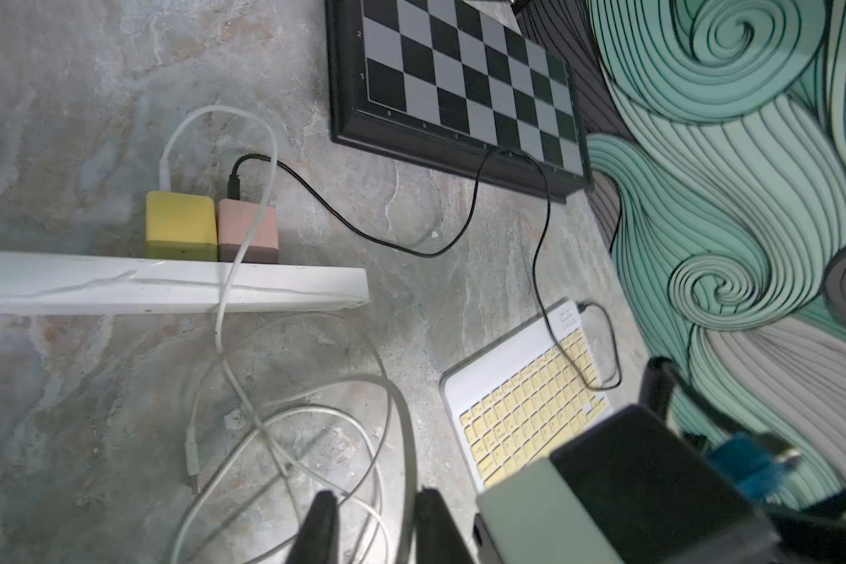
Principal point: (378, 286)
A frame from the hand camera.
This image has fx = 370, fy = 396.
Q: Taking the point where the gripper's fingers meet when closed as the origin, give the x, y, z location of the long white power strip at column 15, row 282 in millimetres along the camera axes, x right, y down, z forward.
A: (-177, -57, 87)
